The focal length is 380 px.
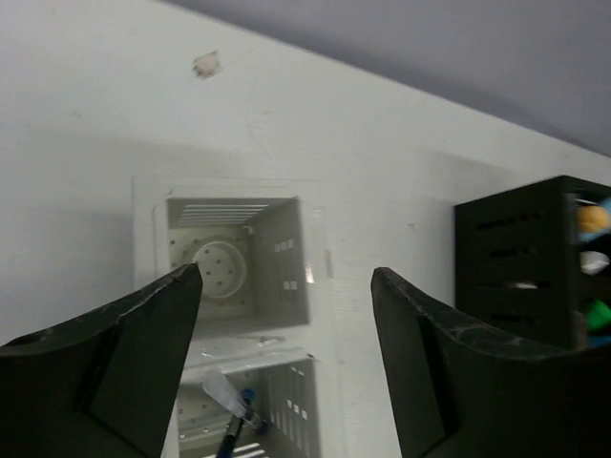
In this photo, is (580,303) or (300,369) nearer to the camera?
(300,369)

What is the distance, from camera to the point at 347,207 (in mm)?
406

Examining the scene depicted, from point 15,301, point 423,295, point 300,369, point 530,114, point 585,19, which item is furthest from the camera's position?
point 530,114

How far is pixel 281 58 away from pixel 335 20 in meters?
0.069

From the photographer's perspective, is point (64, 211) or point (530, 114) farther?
point (530, 114)

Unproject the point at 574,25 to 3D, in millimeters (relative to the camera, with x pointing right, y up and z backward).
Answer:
(272, 204, -366)

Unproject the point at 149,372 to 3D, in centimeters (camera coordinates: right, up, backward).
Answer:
(-4.1, -3.9, -10.3)

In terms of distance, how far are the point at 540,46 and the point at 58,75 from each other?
475 mm

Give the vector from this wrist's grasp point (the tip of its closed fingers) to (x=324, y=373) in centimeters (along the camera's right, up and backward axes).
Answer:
(2.0, -6.6, -7.0)

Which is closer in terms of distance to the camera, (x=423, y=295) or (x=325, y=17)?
(x=423, y=295)

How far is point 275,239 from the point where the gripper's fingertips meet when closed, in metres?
0.123

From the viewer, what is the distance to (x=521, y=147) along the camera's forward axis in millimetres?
538

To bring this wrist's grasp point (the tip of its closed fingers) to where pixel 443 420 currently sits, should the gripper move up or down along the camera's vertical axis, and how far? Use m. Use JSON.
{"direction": "down", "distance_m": 0.022}

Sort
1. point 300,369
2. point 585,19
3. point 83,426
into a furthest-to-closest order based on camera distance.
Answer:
point 585,19 > point 300,369 > point 83,426

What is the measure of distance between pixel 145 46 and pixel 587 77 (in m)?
0.497

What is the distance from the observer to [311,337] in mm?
222

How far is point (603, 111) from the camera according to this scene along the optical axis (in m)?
0.504

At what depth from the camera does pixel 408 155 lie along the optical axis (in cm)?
45.1

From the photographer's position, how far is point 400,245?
0.424m

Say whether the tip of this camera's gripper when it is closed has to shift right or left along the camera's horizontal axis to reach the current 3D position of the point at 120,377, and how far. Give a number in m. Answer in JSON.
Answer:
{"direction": "left", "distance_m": 0.036}

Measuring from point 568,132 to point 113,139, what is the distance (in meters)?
0.617

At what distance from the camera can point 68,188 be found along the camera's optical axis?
306 millimetres

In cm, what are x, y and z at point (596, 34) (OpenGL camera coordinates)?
(30.2, 20.0, -37.7)

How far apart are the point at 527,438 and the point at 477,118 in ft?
1.769

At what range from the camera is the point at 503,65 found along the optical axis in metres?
0.428

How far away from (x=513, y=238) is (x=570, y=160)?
1.106 ft

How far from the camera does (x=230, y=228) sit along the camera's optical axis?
0.322 meters
